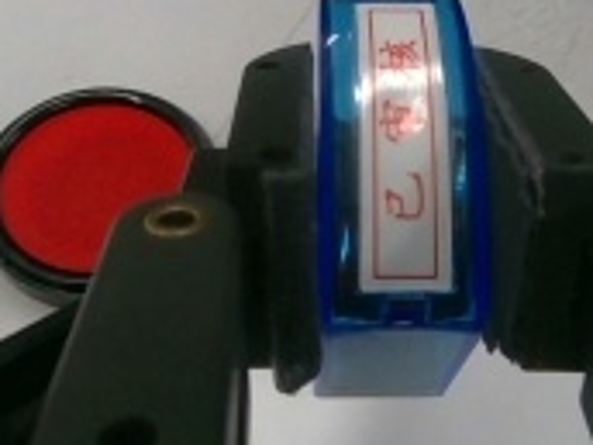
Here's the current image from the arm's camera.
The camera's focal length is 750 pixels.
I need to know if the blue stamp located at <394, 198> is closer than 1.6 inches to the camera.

No.

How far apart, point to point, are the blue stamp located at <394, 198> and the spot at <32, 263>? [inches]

Approximately 5.3 inches.

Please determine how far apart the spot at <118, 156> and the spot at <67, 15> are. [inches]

Approximately 2.8 inches.

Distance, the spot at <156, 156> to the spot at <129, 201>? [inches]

Approximately 0.6 inches.

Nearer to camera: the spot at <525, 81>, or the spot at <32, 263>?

The spot at <525, 81>.

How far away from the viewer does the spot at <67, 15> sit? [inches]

Approximately 10.2 inches.

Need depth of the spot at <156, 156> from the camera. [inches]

Approximately 8.7 inches.

